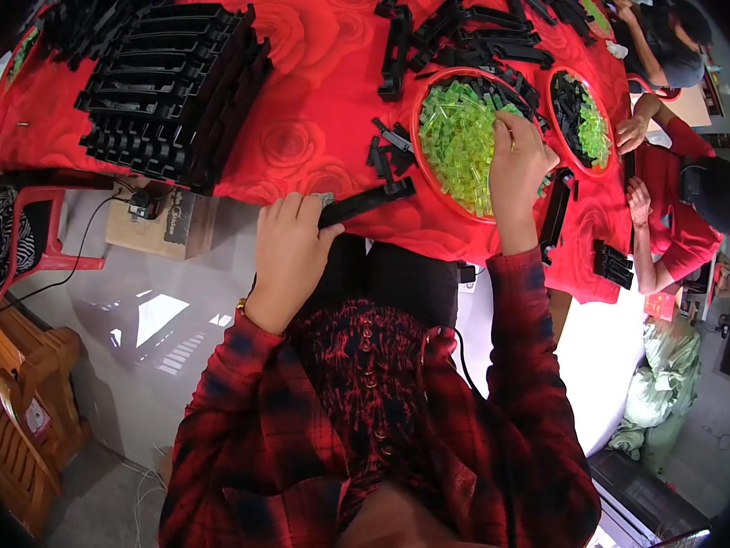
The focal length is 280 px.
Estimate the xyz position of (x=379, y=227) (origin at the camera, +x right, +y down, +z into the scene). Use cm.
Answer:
(2.0, -6.7, 39.9)

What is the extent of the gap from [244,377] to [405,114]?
16.15 inches

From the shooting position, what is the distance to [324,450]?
0.616ft

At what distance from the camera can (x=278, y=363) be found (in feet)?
0.971

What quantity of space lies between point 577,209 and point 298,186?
545 millimetres

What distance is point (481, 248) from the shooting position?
42.2 cm

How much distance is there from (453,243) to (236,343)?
0.329 meters

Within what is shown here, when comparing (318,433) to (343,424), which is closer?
(318,433)

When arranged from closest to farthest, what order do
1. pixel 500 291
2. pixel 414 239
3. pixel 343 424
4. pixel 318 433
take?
pixel 318 433 < pixel 343 424 < pixel 500 291 < pixel 414 239

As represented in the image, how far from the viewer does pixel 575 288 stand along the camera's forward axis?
0.495 metres

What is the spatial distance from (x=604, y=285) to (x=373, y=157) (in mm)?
640

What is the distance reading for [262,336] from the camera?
27.6cm

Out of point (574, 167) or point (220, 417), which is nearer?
point (220, 417)

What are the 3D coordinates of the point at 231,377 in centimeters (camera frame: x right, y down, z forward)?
(-15.2, 11.7, 27.8)

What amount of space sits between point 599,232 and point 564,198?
21.0 centimetres

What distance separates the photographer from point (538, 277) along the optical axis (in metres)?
0.298

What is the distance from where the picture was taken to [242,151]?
0.336 metres

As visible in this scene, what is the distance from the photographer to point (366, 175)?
1.214 feet

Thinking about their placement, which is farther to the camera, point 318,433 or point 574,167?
point 574,167

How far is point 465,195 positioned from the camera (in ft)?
1.186

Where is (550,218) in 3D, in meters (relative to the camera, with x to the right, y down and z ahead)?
(0.338, -0.101, 0.423)

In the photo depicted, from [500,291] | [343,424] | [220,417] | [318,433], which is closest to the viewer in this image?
[318,433]

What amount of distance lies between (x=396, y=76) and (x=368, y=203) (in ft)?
0.666
